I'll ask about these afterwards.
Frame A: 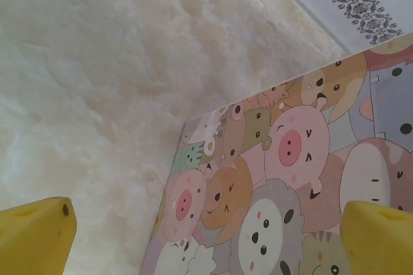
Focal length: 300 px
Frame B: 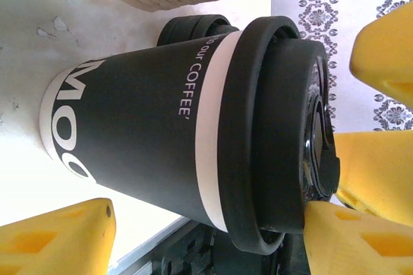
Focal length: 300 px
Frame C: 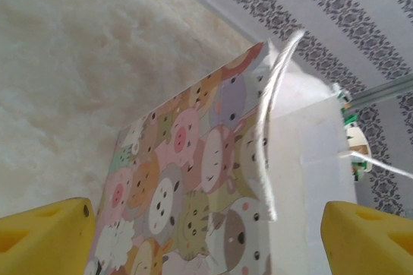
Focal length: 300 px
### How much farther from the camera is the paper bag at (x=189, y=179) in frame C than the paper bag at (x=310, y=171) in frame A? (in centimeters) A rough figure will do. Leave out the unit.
7

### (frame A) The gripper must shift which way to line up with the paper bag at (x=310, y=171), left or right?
right

